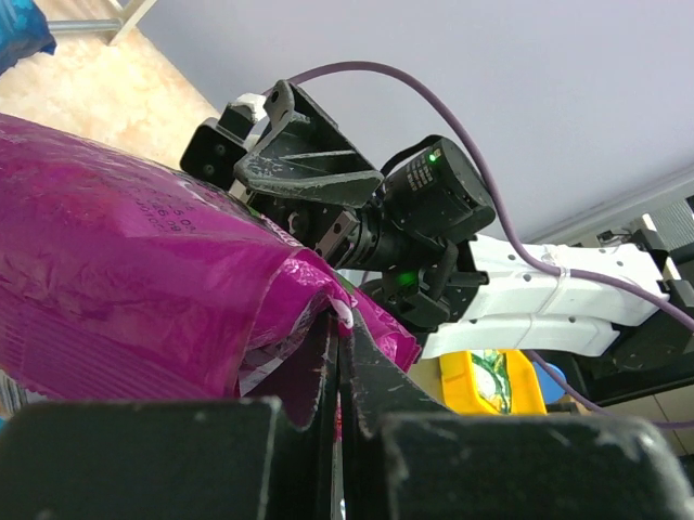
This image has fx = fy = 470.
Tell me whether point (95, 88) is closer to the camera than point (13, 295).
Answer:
no
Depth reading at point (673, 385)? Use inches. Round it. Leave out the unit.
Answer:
141
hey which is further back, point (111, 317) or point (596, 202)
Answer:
point (596, 202)
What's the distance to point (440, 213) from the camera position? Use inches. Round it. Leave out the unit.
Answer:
13
